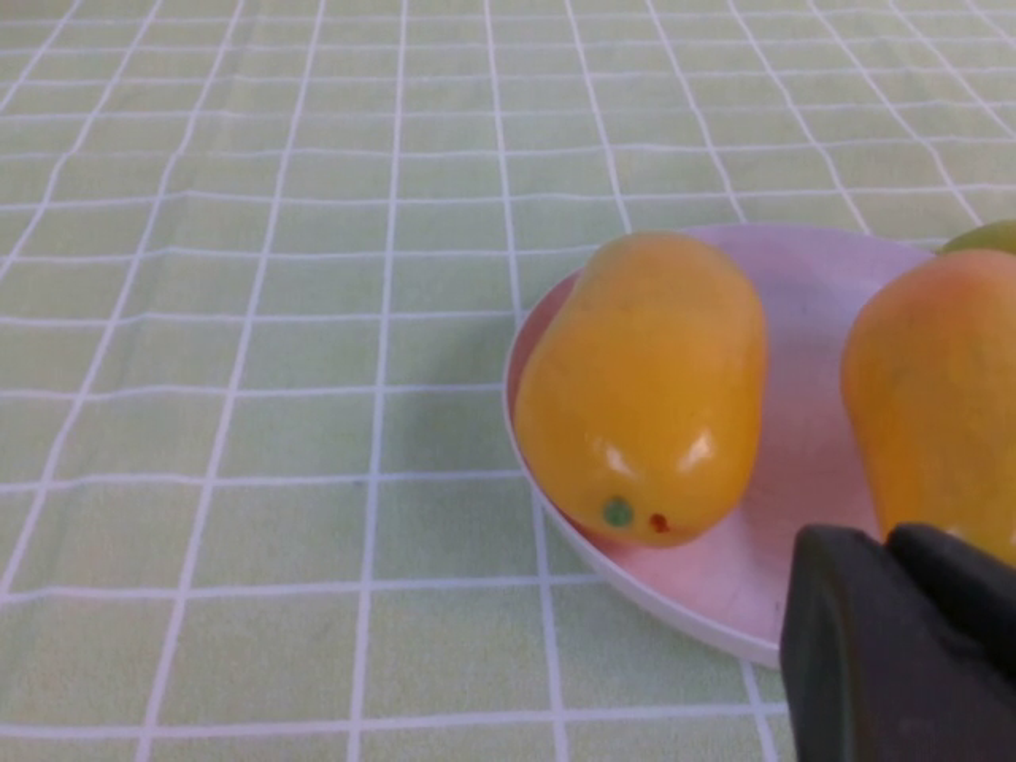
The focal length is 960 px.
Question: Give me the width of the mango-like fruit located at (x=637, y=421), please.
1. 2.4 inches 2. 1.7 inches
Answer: 1.

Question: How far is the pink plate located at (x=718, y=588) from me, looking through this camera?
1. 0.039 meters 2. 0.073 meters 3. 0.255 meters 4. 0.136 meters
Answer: 3.

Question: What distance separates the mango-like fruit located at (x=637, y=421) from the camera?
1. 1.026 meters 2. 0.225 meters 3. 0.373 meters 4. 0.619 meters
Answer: 2.

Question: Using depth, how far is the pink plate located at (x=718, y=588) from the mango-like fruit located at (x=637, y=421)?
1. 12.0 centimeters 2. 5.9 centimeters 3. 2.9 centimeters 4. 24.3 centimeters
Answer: 2.

